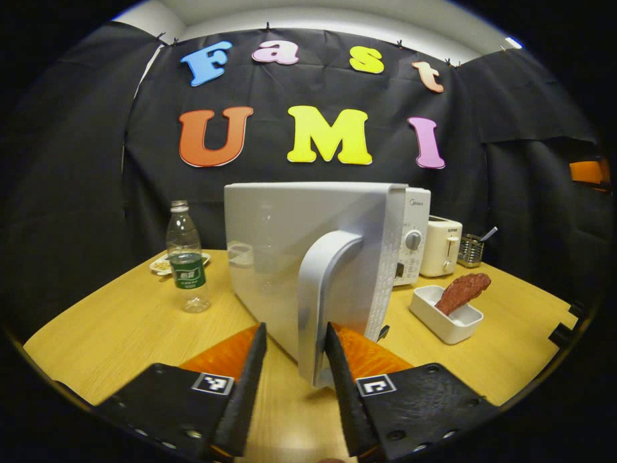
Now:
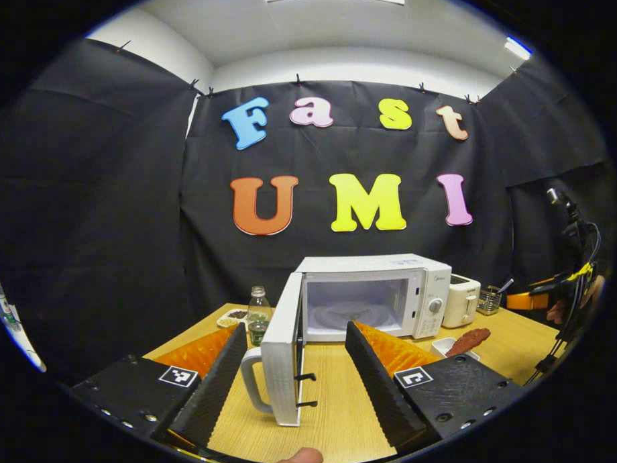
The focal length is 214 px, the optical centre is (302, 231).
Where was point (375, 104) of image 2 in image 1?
[346, 49]
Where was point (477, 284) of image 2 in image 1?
[458, 225]
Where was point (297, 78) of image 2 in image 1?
[267, 25]
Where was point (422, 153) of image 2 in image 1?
[393, 97]
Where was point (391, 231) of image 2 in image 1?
[355, 166]
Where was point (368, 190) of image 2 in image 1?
[331, 123]
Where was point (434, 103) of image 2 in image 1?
[410, 57]
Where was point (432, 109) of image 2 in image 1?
[408, 62]
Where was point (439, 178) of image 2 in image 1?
[410, 120]
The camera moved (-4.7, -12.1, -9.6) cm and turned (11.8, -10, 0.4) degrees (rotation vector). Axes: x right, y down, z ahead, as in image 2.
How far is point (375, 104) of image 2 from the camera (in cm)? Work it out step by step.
Same point in image 1: (346, 49)
Lens distortion: too large to triangulate
Depth ≈ 91.8 cm
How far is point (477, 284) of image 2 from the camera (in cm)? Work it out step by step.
Same point in image 1: (458, 225)
Lens distortion: too large to triangulate
Depth ≈ 45.7 cm
